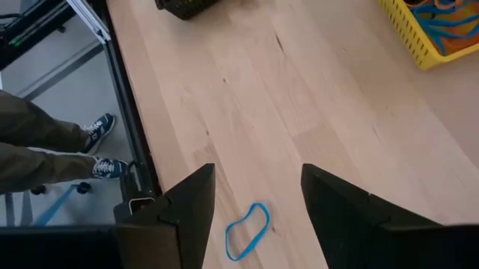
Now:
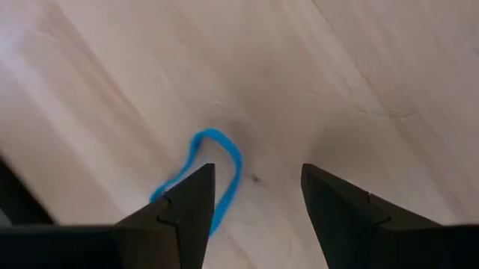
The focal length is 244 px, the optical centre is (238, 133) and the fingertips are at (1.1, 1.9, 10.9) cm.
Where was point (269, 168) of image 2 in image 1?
[280, 225]
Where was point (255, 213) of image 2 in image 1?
[270, 246]
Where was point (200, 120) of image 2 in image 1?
[255, 198]
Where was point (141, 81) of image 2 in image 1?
[236, 177]
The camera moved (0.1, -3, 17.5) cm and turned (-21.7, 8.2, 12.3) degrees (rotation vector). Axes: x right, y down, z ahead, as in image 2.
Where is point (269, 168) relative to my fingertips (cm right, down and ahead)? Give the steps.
In image 1: (280, 225)
Lens distortion: small
With the camera's turn undone = (280, 225) rotated by (21.7, -8.2, -12.3) degrees = (251, 122)
Parallax in y = 122 − 168 = -46 px
Pixels from centre = 122 − 133 = -11 px
Depth = (focal length × move down − pixels from centre × move ahead) ÷ parallax = (244 × (-3) − (-11) × 17.5) ÷ (-46) = (-732 − (-192.5)) ÷ (-46) = -539.5 ÷ (-46) = 11.7 cm
Right of the camera = (x − centre x) × depth ÷ focal length = (269 − 238) × 11.7 ÷ 244 = 1.5 cm
Down from the camera = (y − centre y) × depth ÷ focal length = (168 − 133) × 11.7 ÷ 244 = 1.7 cm
Offset = (right, down, depth) − fingertips = (1.5, 1.7, 11.7) − (1.1, 1.9, 10.9) = (0.4, -0.2, 0.8) cm
Between the fingers? maybe
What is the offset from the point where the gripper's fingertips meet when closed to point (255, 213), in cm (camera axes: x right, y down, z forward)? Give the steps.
In image 1: (270, 246)
Lens distortion: small
With the camera's turn undone = (270, 246) rotated by (21.7, -8.2, -12.3) degrees = (245, 142)
Parallax in y = 142 − 213 = -71 px
Pixels from centre = 142 − 133 = 9 px
Depth = (focal length × move down − pixels from centre × move ahead) ÷ parallax = (244 × (-3) − 9 × 17.5) ÷ (-71) = (-732 − 157.5) ÷ (-71) = -889.5 ÷ (-71) = 12.5 cm
Right of the camera = (x − centre x) × depth ÷ focal length = (255 − 238) × 12.5 ÷ 244 = 0.9 cm
Down from the camera = (y − centre y) × depth ÷ focal length = (213 − 133) × 12.5 ÷ 244 = 4.1 cm
Offset = (right, down, depth) − fingertips = (0.9, 4.1, 12.5) − (1.1, 1.9, 10.9) = (-0.2, 2.2, 1.6) cm
Between the fingers? no
